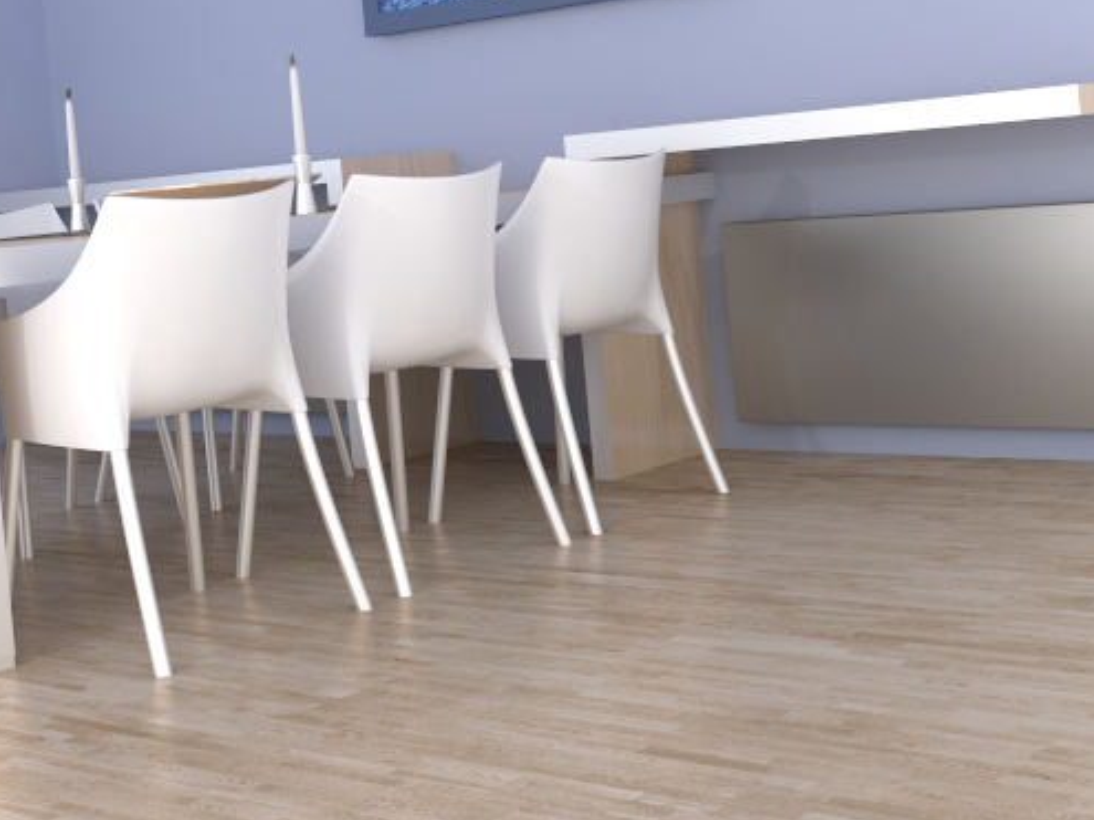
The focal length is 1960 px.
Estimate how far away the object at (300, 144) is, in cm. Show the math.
Edges: (293, 53), (300, 215)
Physical span ≈ 33.9 cm
Apparent span = √((300 − 293)² + (215 − 53)²) = 162 px
Depth = focal length × physical span / apparent span = 1960 × 33.9 / 162 = 410.1 cm
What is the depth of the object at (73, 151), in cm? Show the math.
Edges: (71, 89), (79, 231)
Physical span ≈ 33.6 cm
Apparent span = √((79 − 71)² + (231 − 89)²) = 142 px
Depth = focal length × physical span / apparent span = 1960 × 33.6 / 142 = 463.8 cm
